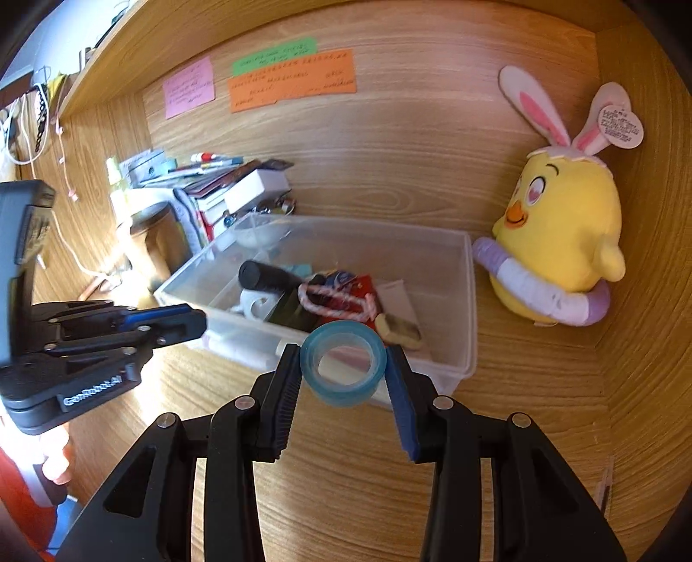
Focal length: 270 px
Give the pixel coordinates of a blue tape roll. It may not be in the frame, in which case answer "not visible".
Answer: [344, 362]
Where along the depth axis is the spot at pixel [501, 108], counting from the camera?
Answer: 21.5 centimeters
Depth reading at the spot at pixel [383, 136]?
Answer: 29.6 centimeters
